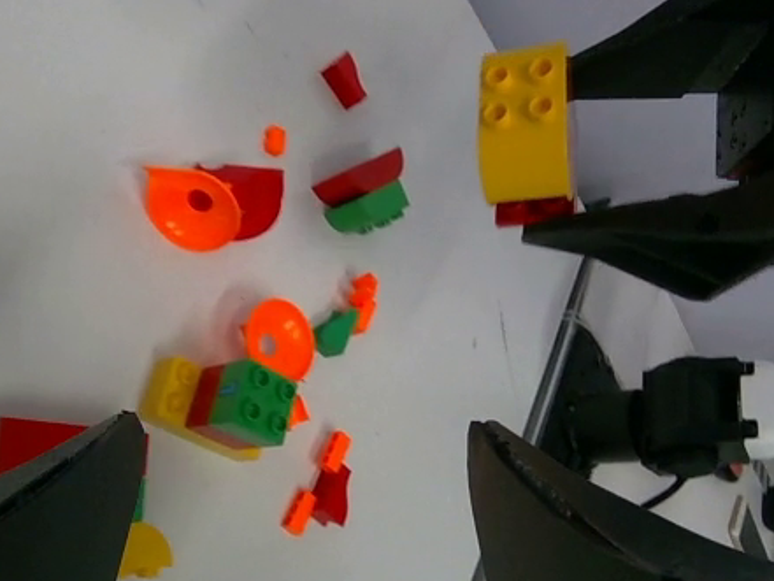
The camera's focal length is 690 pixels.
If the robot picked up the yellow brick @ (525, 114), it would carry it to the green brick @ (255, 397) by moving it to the left in the frame.
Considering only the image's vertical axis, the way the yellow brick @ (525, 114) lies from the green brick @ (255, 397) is up.
